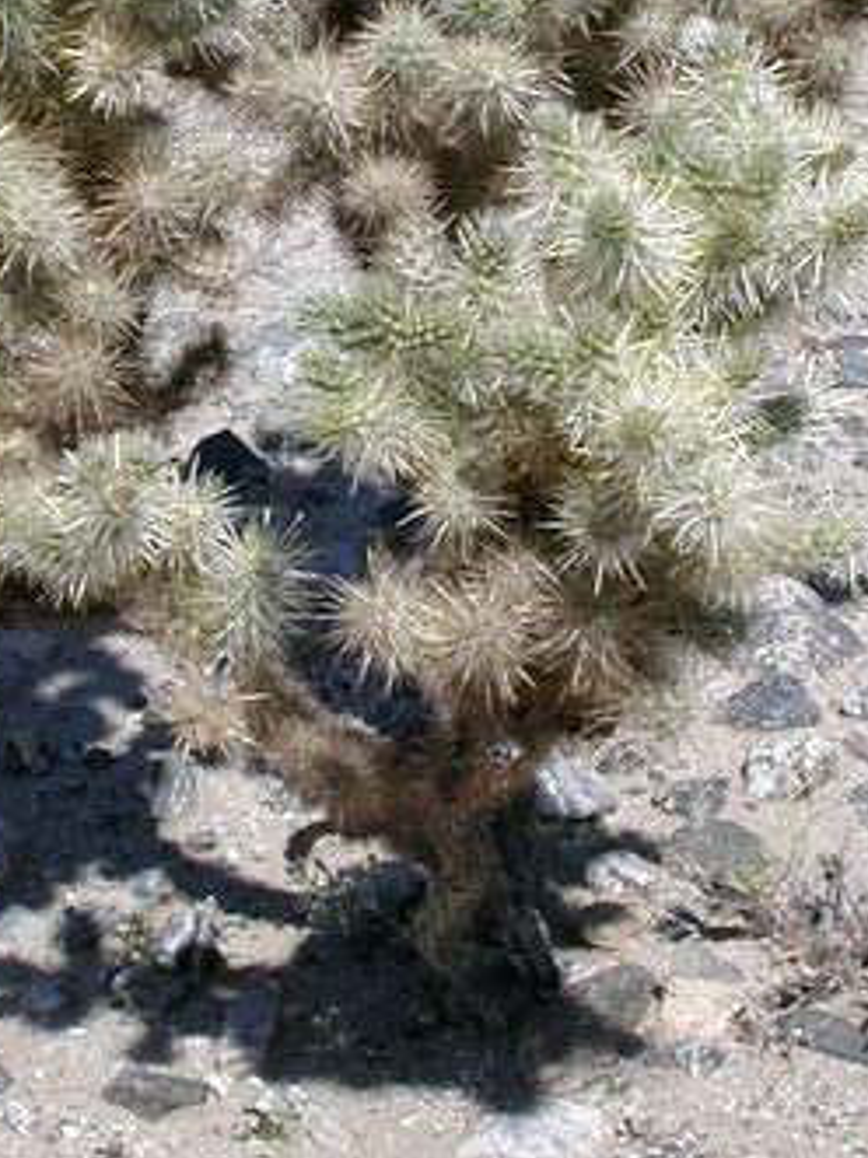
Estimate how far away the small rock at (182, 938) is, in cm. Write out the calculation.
Edges: (189, 905), (190, 979)
Actual size ≈ 12.6 cm
Size in the image = sqrt((190 - 189)^2 + (979 - 905)^2) = 74 px
Focal length ≈ 2340 px
Distance from the camera = focal length * actual size / size in the image = 2340 * 12.6 / 74 = 398.4 cm
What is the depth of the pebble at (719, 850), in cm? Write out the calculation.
Edges: (671, 850), (767, 850)
Actual size ≈ 16.9 cm
Size in the image = 767 - 671 = 96 px
Distance from the camera = focal length * actual size / size in the image = 2340 * 16.9 / 96 = 411.9 cm
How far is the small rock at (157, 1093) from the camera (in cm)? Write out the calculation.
Edges: (108, 1083), (206, 1103)
Actual size ≈ 15.5 cm
Size in the image = sqrt((206 - 108)^2 + (1103 - 1083)^2) = 100 px
Distance from the camera = focal length * actual size / size in the image = 2340 * 15.5 / 100 = 362.7 cm
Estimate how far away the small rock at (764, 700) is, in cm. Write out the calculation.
Edges: (719, 713), (821, 712)
Actual size ≈ 19.4 cm
Size in the image = sqrt((821 - 719)^2 + (713 - 712)^2) = 102 px
Distance from the camera = focal length * actual size / size in the image = 2340 * 19.4 / 102 = 445.1 cm
